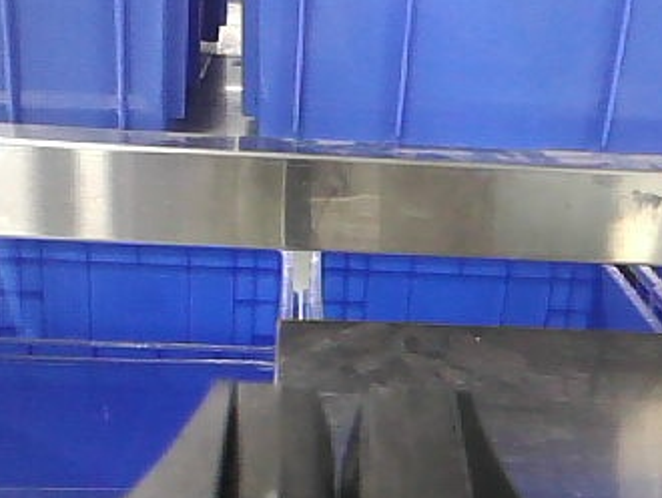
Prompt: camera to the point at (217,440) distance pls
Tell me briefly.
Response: 10.1 centimeters.

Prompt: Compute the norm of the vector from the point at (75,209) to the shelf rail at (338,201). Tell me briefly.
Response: Around 15.1 centimeters, point to point.

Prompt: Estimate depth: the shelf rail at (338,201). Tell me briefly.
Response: About 55.1 centimeters.

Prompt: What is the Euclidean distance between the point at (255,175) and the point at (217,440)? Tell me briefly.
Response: About 44.8 centimeters.

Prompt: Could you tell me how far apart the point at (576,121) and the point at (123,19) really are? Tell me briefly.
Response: Close to 29.3 centimeters.

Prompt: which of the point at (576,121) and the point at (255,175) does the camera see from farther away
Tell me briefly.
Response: I think the point at (576,121).

